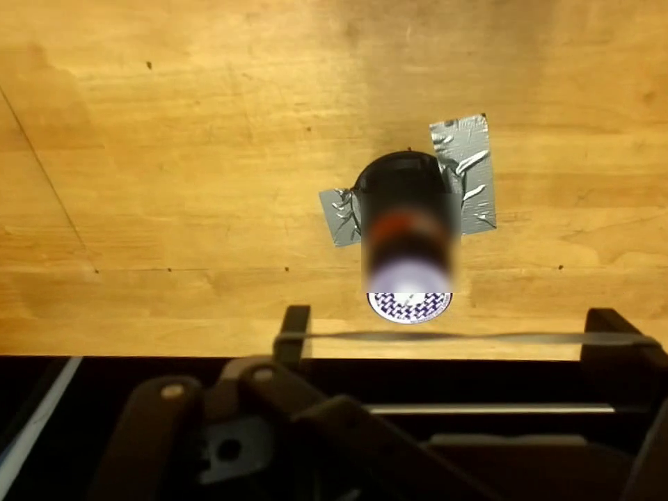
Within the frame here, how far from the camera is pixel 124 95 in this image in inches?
18.29

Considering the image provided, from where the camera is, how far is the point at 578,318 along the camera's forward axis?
0.580 meters

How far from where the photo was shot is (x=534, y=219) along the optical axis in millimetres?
502

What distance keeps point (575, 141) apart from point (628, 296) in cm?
21.2

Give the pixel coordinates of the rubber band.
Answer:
(406, 337)

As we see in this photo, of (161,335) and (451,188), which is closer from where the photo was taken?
(451,188)

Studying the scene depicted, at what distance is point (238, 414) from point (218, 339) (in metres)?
0.571

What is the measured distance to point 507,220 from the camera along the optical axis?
0.505 metres

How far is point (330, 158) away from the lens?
19.01 inches

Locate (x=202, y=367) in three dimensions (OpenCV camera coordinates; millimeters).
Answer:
(-216, 194, 849)

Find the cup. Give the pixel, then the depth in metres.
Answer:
(402, 173), 0.457 metres

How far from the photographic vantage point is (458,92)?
16.96 inches

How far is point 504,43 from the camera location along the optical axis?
15.84 inches

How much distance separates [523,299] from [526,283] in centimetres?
2.4

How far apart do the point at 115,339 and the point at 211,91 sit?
1.267 feet

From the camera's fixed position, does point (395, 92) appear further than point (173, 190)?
No

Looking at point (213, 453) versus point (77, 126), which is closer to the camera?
point (213, 453)

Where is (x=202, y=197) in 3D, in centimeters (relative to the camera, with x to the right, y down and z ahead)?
(-13.4, -5.4, 52.5)

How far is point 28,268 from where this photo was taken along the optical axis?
0.614 metres
